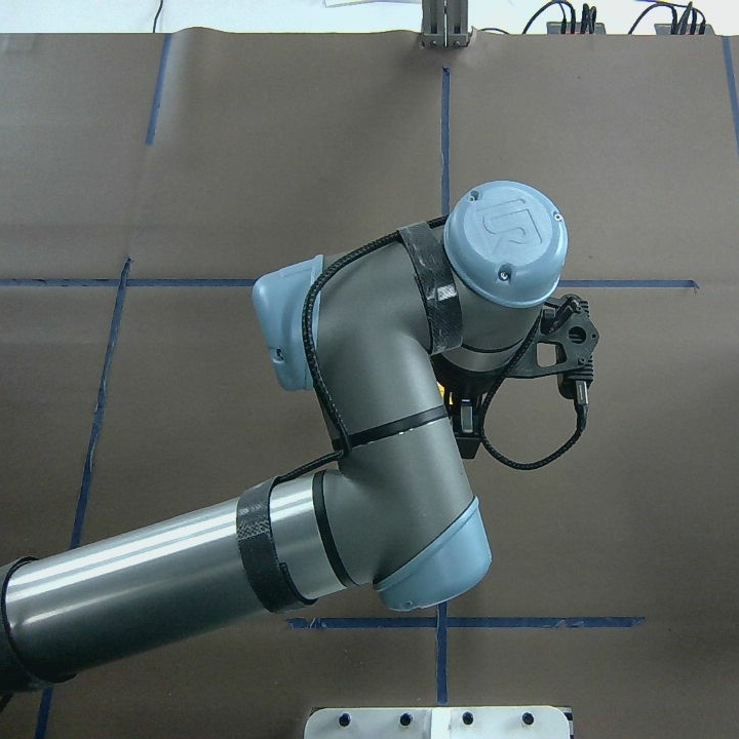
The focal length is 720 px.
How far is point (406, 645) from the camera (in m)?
0.746
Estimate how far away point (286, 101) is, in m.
0.993
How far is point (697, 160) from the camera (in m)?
0.973
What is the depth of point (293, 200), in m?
0.939
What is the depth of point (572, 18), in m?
1.130
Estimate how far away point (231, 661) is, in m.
0.738
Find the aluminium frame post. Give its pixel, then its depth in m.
(443, 23), 0.988 m
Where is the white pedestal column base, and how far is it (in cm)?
(499, 722), 71.0 cm
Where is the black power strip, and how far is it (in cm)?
(690, 24), 112.7 cm
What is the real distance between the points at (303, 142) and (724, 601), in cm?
77.3
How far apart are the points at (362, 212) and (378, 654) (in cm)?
53.6
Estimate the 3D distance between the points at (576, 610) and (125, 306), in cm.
64.6
